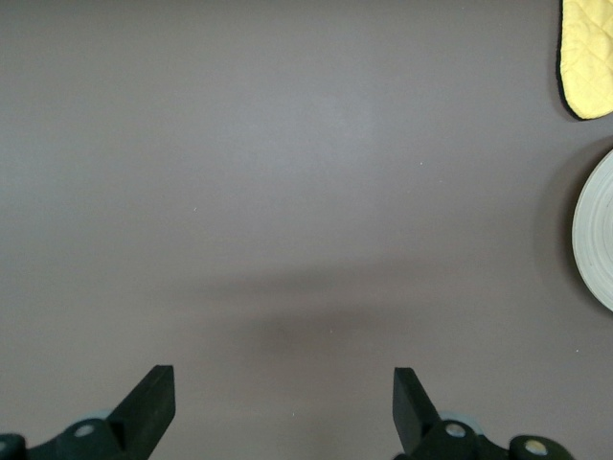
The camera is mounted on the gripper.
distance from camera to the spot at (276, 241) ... 55.6 centimetres
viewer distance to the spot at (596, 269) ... 53.0 centimetres
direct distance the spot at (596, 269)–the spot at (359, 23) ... 48.9 centimetres
